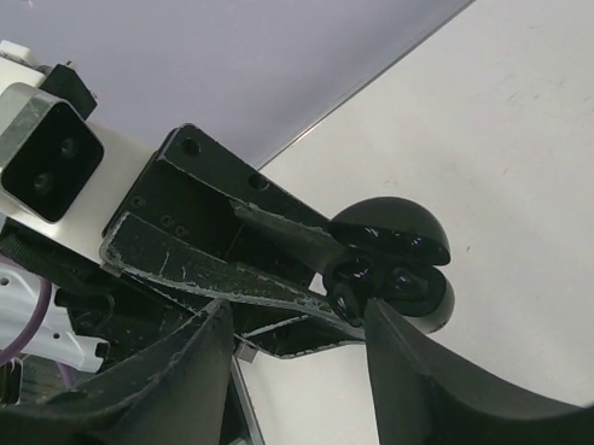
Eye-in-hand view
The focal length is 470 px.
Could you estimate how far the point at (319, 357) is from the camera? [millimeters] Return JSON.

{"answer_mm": 471}

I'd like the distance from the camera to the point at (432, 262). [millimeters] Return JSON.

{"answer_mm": 160}

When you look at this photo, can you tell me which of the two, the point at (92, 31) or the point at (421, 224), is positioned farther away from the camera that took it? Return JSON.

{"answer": "point at (92, 31)"}

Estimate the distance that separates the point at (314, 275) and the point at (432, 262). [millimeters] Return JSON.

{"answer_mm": 89}

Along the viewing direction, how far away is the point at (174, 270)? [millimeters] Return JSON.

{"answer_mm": 192}

